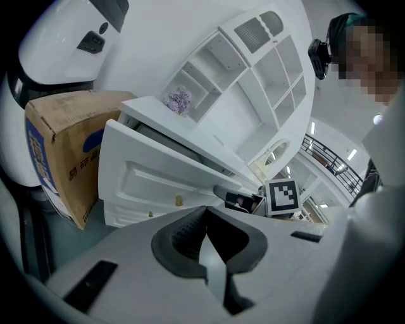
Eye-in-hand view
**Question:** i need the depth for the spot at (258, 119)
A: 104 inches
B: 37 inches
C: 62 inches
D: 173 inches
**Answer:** B

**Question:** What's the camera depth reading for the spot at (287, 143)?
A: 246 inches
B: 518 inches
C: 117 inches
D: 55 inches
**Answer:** D

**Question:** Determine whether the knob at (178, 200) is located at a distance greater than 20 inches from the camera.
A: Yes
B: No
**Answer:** B

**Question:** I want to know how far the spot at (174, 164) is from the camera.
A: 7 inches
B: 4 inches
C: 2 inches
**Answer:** A

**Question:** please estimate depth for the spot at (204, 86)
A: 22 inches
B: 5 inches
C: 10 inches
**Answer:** A

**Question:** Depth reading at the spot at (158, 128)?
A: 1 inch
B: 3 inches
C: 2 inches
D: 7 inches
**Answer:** D

